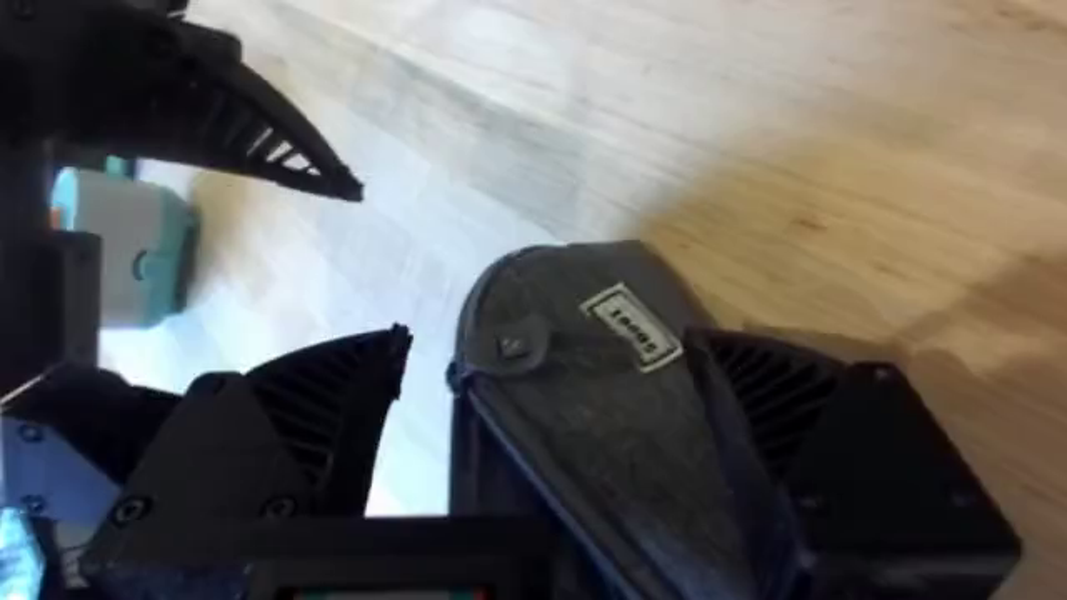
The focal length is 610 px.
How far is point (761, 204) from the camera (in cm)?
24.1
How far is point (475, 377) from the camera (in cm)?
19.9
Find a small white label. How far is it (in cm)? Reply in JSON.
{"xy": [617, 307], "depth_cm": 23.0}
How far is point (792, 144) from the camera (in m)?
0.24
